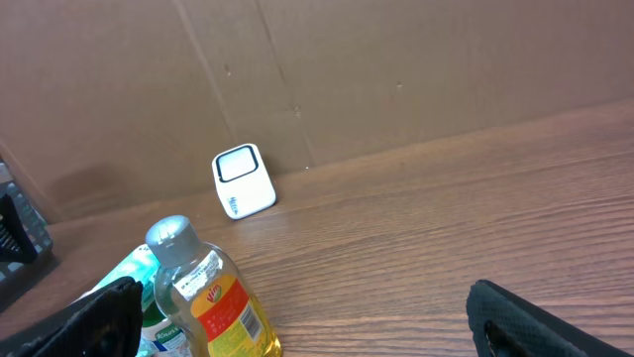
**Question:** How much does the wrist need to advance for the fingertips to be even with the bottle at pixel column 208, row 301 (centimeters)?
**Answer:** 9.8

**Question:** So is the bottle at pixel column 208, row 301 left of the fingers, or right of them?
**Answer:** left

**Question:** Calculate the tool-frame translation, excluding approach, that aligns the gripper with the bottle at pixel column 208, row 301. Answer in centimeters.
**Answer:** left by 7.6, down by 10.4

